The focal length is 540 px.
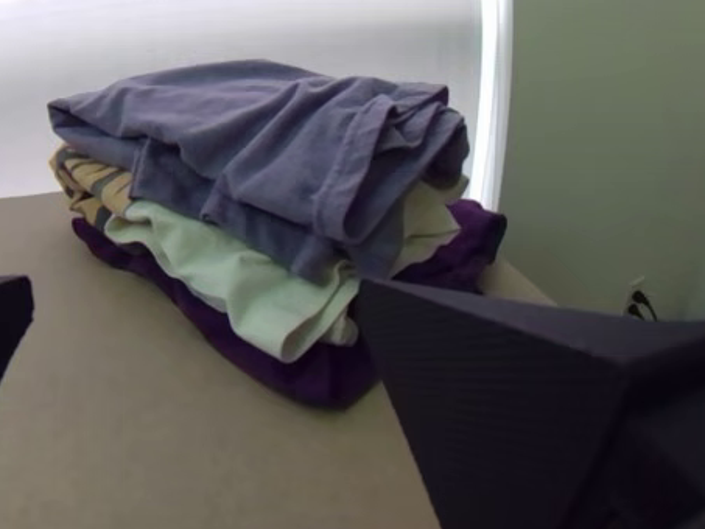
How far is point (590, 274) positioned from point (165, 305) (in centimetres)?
98.5

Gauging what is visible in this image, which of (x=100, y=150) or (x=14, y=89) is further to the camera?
(x=14, y=89)

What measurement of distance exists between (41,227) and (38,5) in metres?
0.260

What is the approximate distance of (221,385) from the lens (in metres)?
0.280

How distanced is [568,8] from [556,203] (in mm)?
333

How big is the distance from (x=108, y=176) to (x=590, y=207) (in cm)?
90.0

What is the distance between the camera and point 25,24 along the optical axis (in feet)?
1.497

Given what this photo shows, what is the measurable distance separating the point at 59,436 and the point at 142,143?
0.682 ft

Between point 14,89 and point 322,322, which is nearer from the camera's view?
point 322,322

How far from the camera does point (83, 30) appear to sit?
0.489 meters

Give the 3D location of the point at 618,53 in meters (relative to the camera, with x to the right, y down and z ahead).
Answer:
(0.505, -0.334, 0.829)

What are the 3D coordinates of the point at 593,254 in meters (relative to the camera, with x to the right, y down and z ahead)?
(0.516, 0.003, 1.054)

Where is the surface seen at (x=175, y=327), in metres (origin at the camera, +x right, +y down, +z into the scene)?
(-0.108, 0.041, 0.319)

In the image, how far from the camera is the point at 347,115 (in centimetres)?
29.8

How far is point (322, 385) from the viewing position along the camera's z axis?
0.878 feet

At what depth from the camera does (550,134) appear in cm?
83.1

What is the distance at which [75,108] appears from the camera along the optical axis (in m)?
0.361

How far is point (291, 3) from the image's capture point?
578 millimetres

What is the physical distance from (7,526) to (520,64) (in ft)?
2.626

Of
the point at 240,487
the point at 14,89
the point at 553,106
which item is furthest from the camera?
the point at 553,106

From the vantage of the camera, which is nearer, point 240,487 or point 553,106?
point 240,487

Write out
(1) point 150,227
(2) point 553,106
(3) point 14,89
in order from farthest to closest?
(2) point 553,106 > (3) point 14,89 > (1) point 150,227

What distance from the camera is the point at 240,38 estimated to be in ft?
1.876
